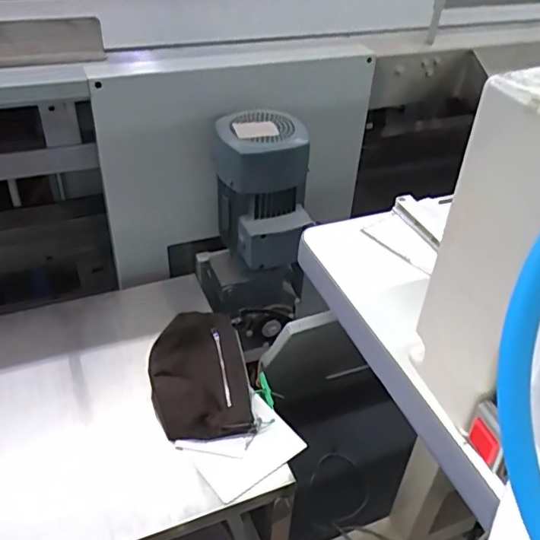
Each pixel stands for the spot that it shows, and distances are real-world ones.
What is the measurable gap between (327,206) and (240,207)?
33.7cm

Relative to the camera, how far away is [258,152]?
0.870 m

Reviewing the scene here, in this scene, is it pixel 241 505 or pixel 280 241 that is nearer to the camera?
pixel 241 505

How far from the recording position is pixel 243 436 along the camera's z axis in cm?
75.6

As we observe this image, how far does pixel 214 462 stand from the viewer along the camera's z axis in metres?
0.750

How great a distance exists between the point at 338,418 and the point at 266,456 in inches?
25.12

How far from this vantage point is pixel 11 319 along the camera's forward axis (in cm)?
92.7

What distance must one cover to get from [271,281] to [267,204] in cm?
18.8

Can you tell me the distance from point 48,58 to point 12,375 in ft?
1.651

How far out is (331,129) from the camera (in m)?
1.092

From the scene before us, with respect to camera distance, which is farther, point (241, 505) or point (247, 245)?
point (247, 245)

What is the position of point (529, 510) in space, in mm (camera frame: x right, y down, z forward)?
(68, 63, 145)

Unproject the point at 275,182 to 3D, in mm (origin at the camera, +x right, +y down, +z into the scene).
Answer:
(9, -144, 914)

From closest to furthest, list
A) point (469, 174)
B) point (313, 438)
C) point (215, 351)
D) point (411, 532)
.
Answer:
1. point (469, 174)
2. point (215, 351)
3. point (411, 532)
4. point (313, 438)

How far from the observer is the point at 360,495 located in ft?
3.979

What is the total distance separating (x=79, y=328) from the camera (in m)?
0.954

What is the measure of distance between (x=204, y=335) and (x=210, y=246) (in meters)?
0.304

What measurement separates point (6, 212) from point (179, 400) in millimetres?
947

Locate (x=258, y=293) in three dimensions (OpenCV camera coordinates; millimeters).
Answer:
(-23, 46, 1068)

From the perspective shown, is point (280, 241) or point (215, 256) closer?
point (280, 241)

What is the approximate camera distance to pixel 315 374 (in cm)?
119.3

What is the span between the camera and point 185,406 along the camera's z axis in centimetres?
77.2

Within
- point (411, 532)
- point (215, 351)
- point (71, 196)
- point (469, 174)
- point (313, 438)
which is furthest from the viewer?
point (71, 196)
